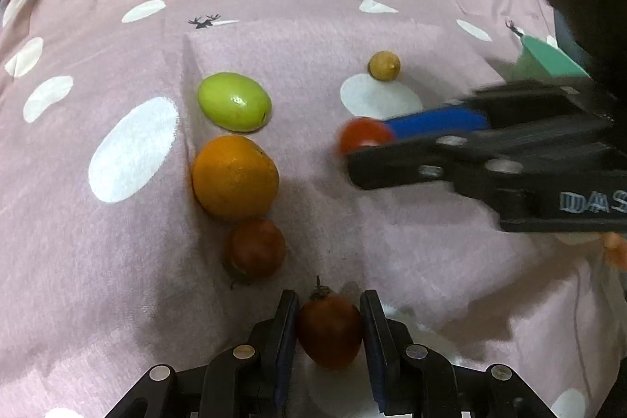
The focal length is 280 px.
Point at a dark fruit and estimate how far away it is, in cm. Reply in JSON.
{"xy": [330, 332], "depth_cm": 10.1}
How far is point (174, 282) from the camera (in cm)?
9.6
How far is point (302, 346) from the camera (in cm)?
10.6
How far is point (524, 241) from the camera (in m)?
0.17
